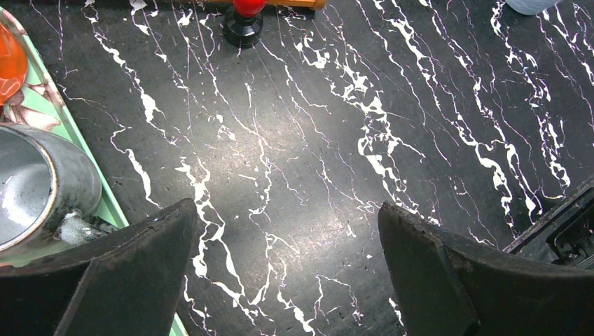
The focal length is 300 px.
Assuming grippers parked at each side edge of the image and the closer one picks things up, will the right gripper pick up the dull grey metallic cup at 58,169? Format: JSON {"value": "no"}
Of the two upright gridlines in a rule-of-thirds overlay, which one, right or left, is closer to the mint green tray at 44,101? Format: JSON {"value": "left"}
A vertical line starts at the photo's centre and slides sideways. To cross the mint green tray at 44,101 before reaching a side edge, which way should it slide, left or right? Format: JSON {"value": "left"}
